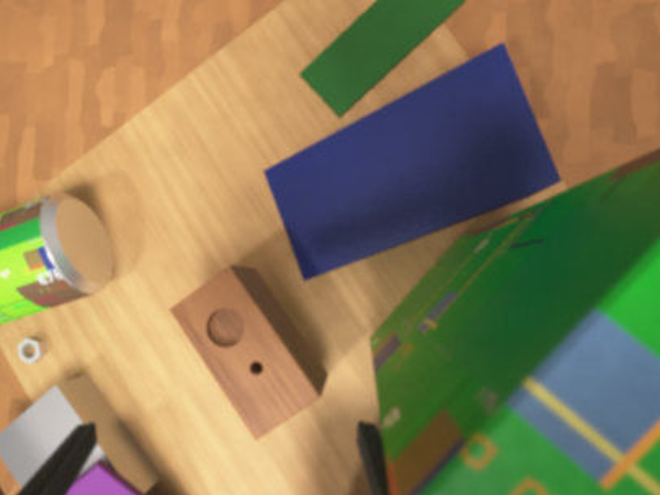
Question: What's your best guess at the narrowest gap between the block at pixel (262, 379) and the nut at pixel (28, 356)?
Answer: 10 cm.

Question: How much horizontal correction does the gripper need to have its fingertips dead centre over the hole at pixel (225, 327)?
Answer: 3 cm.

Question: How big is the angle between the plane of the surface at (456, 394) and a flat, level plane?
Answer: 90 degrees.

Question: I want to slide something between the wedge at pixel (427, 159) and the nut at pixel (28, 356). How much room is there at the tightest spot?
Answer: 15 cm.

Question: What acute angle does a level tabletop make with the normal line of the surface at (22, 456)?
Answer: 90 degrees.

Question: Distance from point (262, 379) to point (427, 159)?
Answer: 12 cm.

